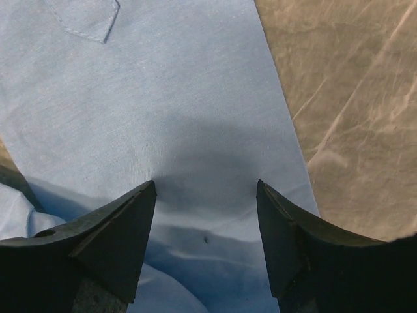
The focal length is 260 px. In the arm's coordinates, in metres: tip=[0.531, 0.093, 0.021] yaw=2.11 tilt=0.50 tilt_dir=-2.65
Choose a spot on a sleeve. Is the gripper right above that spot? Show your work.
Sleeve: at (162, 295)
Where the gripper would land: (205, 184)
Offset right in the picture ≈ -0.029 m
Offset up in the picture ≈ -0.071 m
Picture right, in the arm's axes = (cos(yaw), sin(yaw)) = (cos(2.11), sin(2.11)) = (-0.513, 0.858)
Picture up, in the arm's axes = (-sin(yaw), cos(yaw)) = (-0.858, -0.513)
Move = offset right × picture right + offset up × picture up = -0.029 × (-0.513, 0.858) + (-0.071) × (-0.858, -0.513) = (0.076, 0.012) m
Goal = tip + move = (0.531, 0.093) + (0.076, 0.012) = (0.607, 0.105) m
Distance to move = √(0.076² + 0.012²) = 0.077 m
Lined up (within 0.02 m)? 0.077 ≥ 0.02, so no
